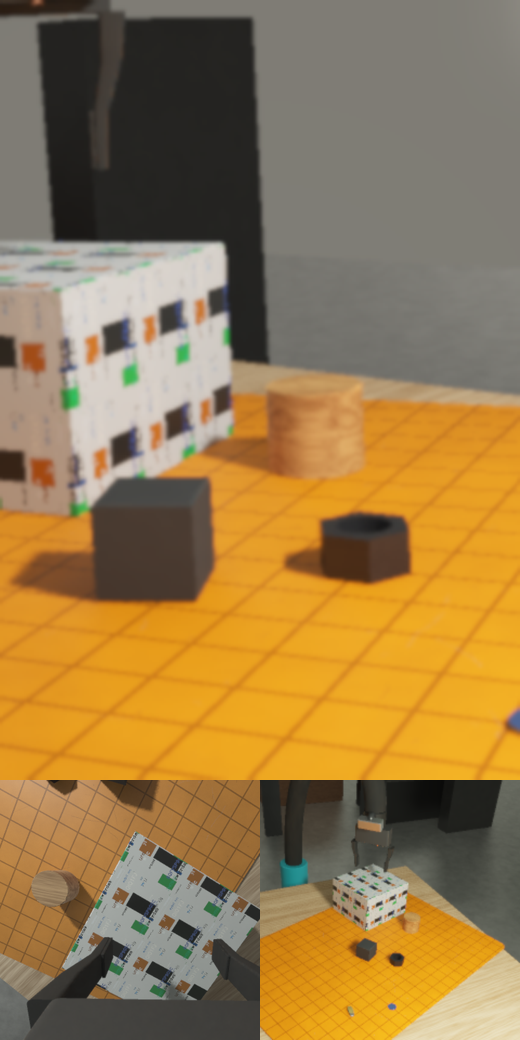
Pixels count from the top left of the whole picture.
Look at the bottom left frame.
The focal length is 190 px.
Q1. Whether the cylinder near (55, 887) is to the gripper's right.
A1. Nope

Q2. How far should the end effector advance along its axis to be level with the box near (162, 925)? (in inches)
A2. 1.7 in

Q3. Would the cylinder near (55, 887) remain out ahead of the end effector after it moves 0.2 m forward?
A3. Nope

